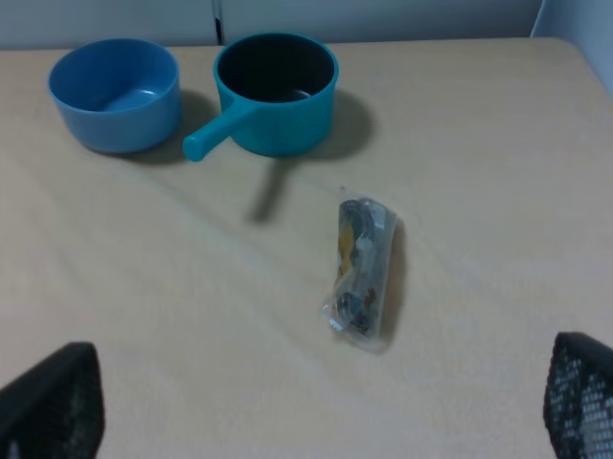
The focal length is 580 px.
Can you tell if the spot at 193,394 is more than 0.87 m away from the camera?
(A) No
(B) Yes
A
